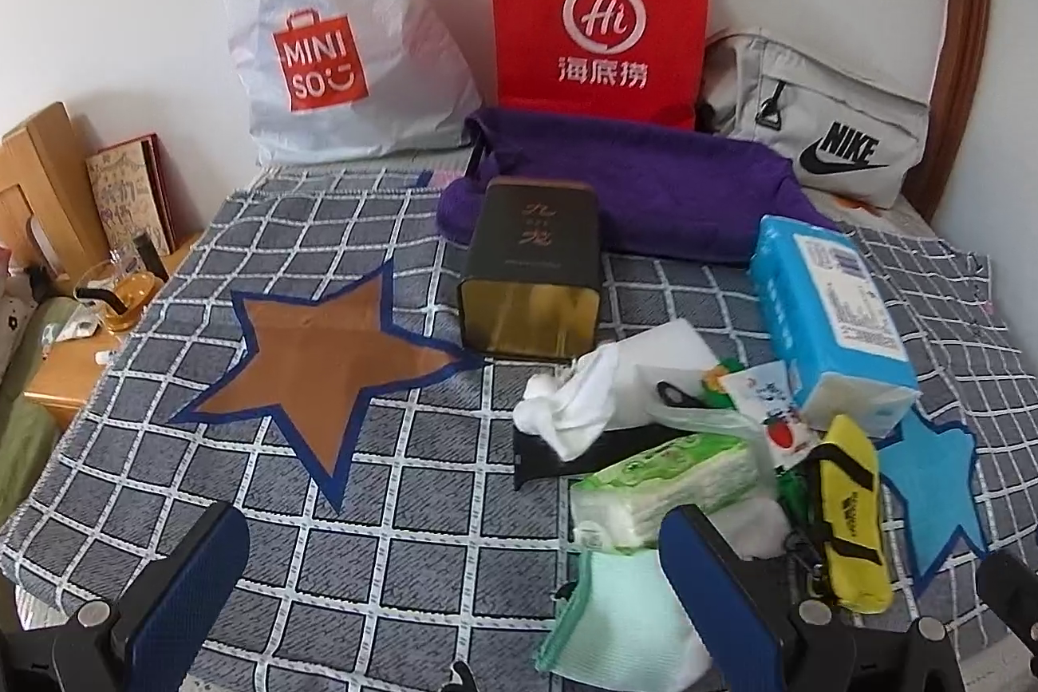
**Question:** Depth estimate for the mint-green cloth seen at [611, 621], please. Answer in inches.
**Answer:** 7.2 inches.

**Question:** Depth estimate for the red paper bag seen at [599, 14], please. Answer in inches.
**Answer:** 15.3 inches.

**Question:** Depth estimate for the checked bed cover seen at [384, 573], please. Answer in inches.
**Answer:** 8.6 inches.

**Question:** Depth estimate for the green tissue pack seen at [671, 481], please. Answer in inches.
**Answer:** 7.0 inches.

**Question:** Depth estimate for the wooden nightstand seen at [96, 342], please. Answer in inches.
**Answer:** 23.5 inches.

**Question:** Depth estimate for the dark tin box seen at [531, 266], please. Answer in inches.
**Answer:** 10.4 inches.

